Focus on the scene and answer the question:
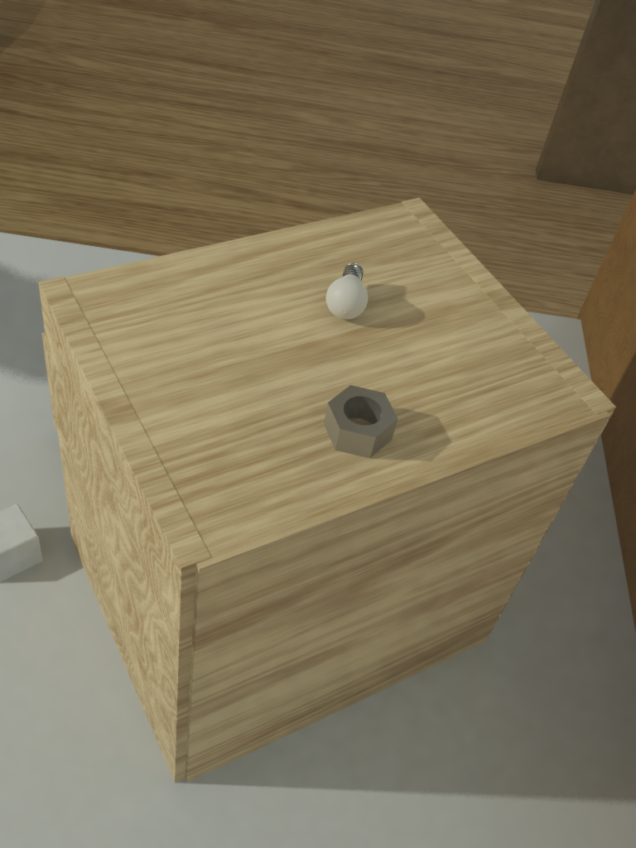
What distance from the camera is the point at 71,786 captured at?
23.66 inches

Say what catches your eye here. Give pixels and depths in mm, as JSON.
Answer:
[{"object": "bulb", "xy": [348, 293], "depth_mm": 520}]

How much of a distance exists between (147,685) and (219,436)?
0.216m

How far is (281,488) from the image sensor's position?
1.476 feet

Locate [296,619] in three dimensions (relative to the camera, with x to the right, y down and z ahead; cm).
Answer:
(-1.2, 10.8, 50.6)

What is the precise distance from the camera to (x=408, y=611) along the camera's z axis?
0.583 m

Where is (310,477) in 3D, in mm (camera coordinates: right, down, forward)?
(-4, 27, 457)

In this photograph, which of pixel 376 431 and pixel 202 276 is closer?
pixel 376 431

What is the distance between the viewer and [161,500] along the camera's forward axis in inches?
17.13

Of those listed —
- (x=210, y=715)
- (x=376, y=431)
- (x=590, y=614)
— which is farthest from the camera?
(x=590, y=614)

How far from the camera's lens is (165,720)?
1.880ft

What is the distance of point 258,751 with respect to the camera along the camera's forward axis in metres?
0.632

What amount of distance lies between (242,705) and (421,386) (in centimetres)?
22.6

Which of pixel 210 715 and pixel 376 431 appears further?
pixel 210 715

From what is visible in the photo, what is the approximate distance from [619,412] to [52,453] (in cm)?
50.9

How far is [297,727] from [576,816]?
7.97 inches

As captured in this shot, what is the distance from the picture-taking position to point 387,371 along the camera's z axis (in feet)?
1.686

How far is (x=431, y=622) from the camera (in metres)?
0.619
